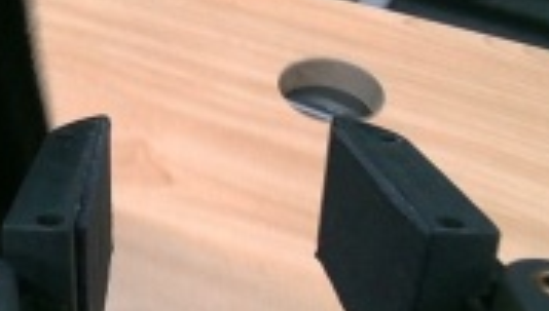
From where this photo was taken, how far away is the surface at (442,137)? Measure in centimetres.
31.2
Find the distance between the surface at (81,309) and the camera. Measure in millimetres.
73
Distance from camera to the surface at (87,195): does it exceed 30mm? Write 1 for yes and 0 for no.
1
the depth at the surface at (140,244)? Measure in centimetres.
24.3
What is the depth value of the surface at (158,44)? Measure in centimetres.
33.6
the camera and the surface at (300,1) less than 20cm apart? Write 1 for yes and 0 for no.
0
